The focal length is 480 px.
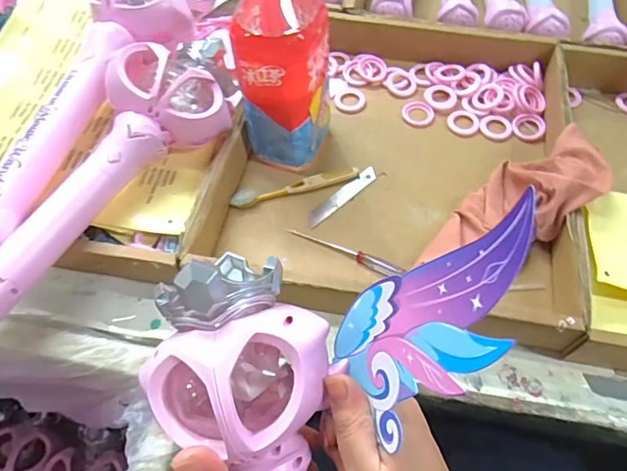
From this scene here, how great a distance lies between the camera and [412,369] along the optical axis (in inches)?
9.03

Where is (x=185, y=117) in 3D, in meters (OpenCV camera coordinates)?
(-0.119, -0.111, 0.461)

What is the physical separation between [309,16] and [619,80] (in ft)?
1.361

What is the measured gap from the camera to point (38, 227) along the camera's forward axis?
1.330 ft

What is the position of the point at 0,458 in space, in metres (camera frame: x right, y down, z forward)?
(-0.427, 0.306, 0.693)

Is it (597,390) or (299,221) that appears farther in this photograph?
(299,221)

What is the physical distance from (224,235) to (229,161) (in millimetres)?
75

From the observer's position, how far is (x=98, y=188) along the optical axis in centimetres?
43.3

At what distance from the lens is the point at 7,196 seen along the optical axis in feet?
1.371

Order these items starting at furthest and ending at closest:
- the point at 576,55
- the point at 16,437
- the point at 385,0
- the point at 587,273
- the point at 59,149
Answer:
the point at 16,437 → the point at 385,0 → the point at 576,55 → the point at 59,149 → the point at 587,273

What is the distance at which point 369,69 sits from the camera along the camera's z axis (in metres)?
0.597

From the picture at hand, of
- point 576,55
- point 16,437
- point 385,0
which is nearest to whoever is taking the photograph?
point 576,55

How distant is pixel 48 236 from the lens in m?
0.408

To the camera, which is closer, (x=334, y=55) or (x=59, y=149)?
(x=59, y=149)

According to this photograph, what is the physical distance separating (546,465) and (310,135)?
41.1cm

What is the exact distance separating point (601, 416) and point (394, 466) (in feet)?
0.822

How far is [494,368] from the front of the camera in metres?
0.413

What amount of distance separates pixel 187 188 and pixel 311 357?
289mm

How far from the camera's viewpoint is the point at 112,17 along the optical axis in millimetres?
499

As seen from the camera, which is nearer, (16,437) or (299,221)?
(299,221)

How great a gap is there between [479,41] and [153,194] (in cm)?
41.6

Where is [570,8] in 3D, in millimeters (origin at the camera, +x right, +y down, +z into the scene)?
(366, -324, 655)

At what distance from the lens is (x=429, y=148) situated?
54.2 cm
